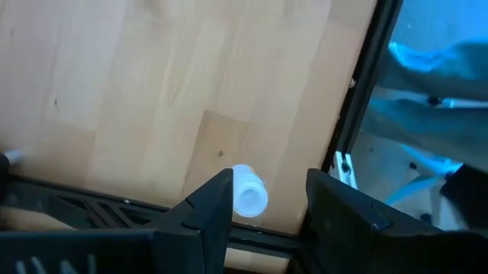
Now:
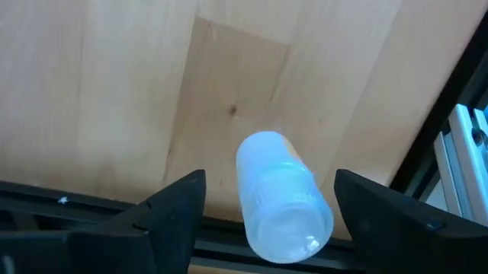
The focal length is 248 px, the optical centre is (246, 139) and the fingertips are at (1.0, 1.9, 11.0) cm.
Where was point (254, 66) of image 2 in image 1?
[231, 132]
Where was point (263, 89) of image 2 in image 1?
[236, 143]
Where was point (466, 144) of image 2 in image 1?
[338, 171]
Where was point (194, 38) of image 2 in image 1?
[203, 120]
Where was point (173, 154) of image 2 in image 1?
[188, 177]
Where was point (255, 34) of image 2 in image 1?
[231, 118]
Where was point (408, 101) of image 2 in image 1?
[311, 149]
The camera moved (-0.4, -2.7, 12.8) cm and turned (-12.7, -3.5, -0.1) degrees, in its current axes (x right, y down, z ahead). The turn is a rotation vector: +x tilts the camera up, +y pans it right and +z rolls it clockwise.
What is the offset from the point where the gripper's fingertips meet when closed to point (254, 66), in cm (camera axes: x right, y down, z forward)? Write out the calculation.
Same point in image 1: (231, 132)
Lens distortion: small, but there's too little parallax to triangulate reliably
Depth by eye ≈ 12.6 cm
Right of the camera = (x − centre x) × depth / focal length = (254 − 246) × 12.6 / 248 = 0.4 cm
Down from the camera = (y − centre y) × depth / focal length = (66 − 139) × 12.6 / 248 = -3.7 cm
Offset = (right, down, depth) − fingertips = (0.4, -3.7, 12.6) − (1.0, 1.9, 11.0) = (-0.6, -5.6, 1.6) cm
If I closed now, would that point be between the fingertips? no
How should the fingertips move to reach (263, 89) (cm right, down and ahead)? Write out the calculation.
Same point in image 1: (236, 143)
Lens distortion: small
Corrected for the turn = (236, 143) rotated by (12.7, 3.5, 0.1) degrees = (251, 87)
Disparity in x = 251 − 263 = -12 px
Pixels from centre = 251 − 246 = 5 px
Depth = (focal length × move right − pixels from centre × move ahead) / disparity = (248 × (-0.4) − 5 × 12.8) / (-12) = (-99.2 − 64) / (-12) = -163.2 / (-12) = 13.6 cm
Right of the camera = (x − centre x) × depth / focal length = (263 − 246) × 13.6 / 248 = 0.9 cm
Down from the camera = (y − centre y) × depth / focal length = (89 − 139) × 13.6 / 248 = -2.7 cm
Offset = (right, down, depth) − fingertips = (0.9, -2.7, 13.6) − (1.0, 1.9, 11.0) = (-0.1, -4.6, 2.6) cm
If I closed now, would that point be between the fingertips? no
